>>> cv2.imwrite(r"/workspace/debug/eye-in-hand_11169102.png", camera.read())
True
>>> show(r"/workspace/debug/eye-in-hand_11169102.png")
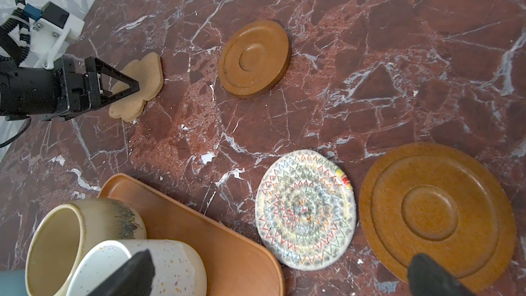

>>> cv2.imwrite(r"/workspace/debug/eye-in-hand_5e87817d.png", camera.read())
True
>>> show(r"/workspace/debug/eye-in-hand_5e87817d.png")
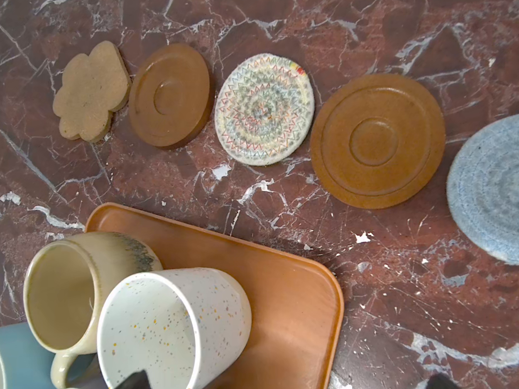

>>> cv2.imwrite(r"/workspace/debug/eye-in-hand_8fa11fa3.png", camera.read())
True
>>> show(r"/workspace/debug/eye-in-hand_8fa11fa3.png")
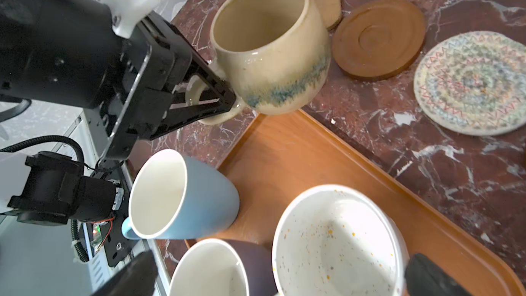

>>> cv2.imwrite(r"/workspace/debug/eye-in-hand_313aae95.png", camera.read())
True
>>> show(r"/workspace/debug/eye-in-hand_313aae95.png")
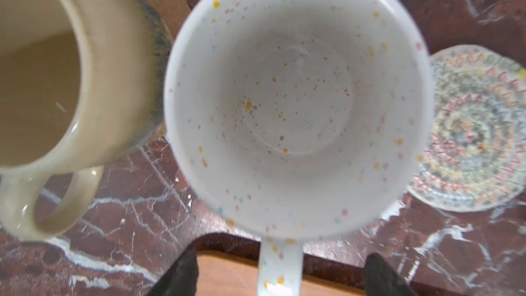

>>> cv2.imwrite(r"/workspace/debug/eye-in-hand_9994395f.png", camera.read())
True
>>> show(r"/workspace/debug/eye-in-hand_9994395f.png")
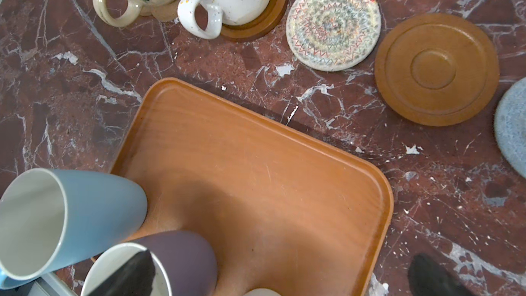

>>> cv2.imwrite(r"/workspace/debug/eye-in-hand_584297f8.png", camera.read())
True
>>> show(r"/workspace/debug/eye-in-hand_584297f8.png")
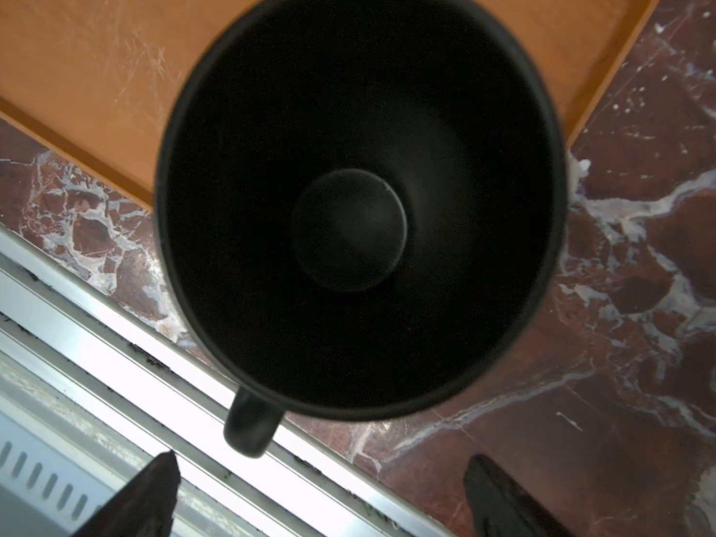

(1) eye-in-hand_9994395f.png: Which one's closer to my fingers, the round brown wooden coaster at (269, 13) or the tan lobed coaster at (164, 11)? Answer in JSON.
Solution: {"answer": "round brown wooden coaster"}
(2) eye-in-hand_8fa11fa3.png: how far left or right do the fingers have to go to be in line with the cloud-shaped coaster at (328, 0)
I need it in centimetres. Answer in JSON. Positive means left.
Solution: {"left_cm": -8.3}
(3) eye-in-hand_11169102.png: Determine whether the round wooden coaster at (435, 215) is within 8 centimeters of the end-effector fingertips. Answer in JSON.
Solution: {"answer": false}
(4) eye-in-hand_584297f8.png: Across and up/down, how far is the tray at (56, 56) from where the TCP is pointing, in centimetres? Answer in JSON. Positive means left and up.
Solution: {"left_cm": 13.7, "up_cm": 11.0}
